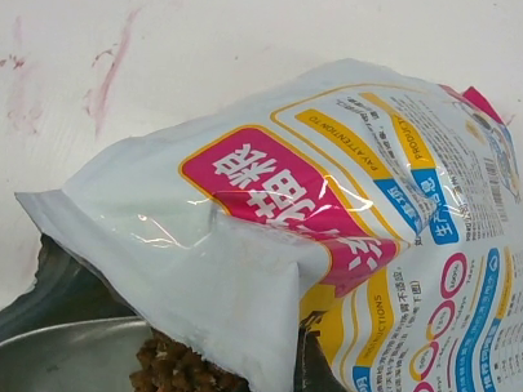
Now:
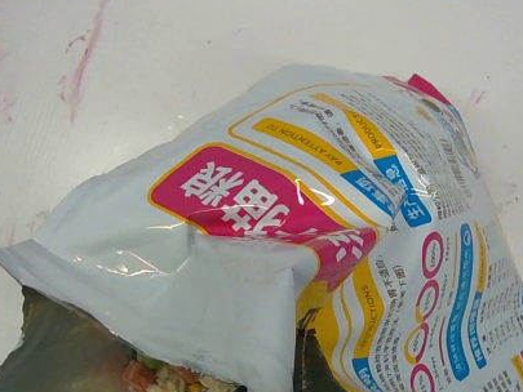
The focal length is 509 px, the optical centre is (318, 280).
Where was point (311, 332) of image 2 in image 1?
moved
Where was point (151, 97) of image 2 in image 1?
[177, 113]
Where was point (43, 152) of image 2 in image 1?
[67, 166]
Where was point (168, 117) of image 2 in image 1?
hidden
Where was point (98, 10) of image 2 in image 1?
[126, 25]
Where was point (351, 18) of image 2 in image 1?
[381, 38]
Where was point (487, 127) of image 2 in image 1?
[517, 151]
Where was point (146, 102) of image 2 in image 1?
[172, 118]
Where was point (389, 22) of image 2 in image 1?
[419, 42]
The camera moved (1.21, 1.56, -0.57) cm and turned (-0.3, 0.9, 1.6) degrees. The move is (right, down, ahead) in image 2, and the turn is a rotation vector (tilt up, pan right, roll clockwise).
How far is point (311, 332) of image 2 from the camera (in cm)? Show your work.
Match in image 1: it moved, so can't triangulate
Estimated depth ≈ 14.4 cm
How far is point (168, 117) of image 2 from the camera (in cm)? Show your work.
Match in image 1: hidden, so can't triangulate
Estimated depth ≈ 41.5 cm
